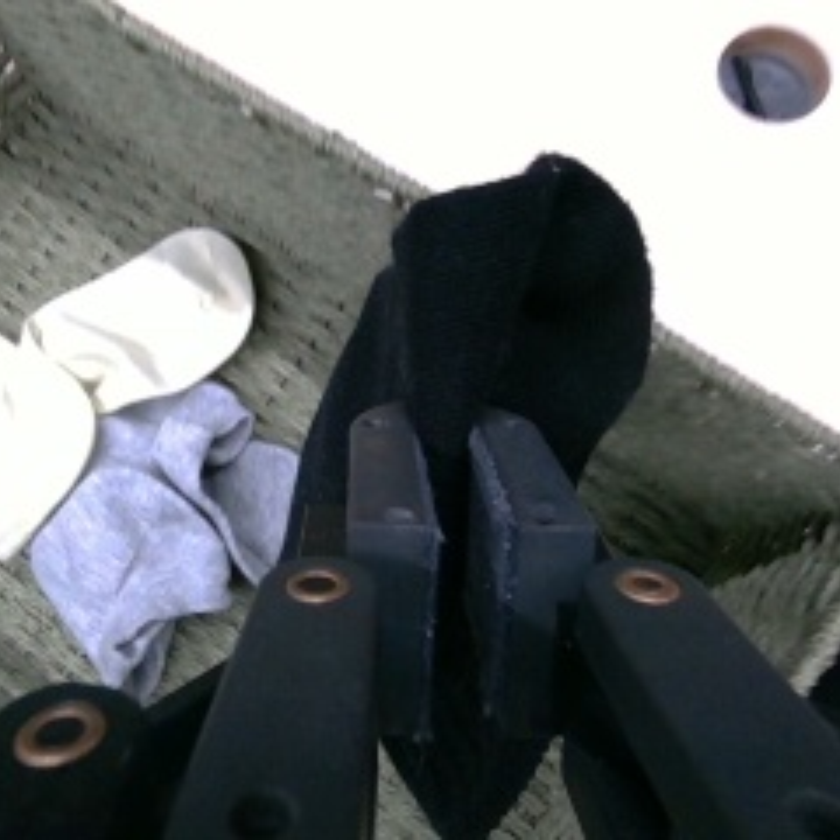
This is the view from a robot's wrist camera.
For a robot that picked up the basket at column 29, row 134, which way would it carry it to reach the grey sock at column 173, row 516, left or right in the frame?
right
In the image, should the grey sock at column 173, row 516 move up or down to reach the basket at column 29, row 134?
up
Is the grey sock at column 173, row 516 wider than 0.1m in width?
no
